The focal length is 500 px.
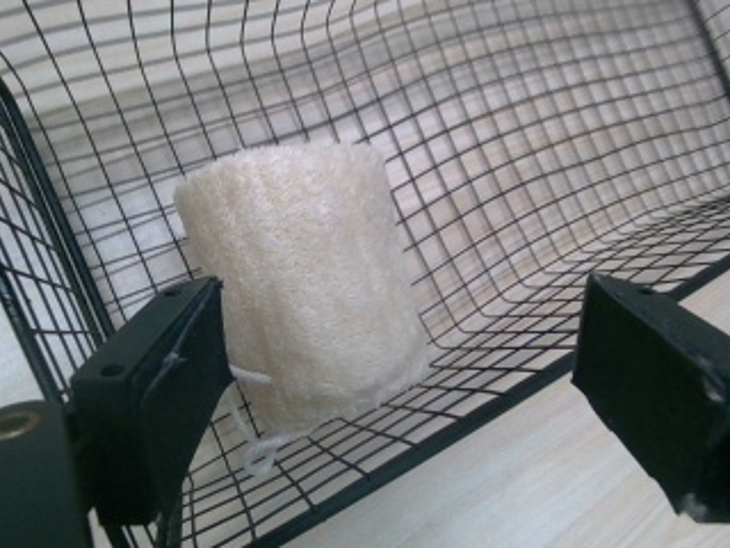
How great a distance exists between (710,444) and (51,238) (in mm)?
182

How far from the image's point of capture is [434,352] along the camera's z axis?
0.693 feet

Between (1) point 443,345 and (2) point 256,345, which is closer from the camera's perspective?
(2) point 256,345

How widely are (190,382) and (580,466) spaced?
0.683 feet

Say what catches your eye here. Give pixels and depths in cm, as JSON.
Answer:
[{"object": "cream loofah roll", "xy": [297, 279], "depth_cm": 13.1}]

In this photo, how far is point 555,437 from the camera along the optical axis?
226 millimetres

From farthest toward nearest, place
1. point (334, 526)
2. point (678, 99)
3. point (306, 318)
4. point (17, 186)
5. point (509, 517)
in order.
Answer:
point (678, 99) > point (509, 517) > point (334, 526) > point (17, 186) > point (306, 318)

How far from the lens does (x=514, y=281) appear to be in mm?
230

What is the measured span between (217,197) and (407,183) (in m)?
0.10

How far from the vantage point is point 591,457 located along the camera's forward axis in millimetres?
231

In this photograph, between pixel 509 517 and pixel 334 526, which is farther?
pixel 509 517

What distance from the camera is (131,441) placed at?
0.06 metres

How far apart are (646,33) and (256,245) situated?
276 mm

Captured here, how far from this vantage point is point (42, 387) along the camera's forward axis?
3.54 inches

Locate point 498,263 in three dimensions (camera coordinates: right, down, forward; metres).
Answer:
(0.060, -0.005, 0.226)

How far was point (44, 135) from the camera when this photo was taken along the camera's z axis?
6.58 inches

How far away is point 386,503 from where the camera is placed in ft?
0.64

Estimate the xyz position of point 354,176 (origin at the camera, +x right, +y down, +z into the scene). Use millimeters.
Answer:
(-3, -28, 141)
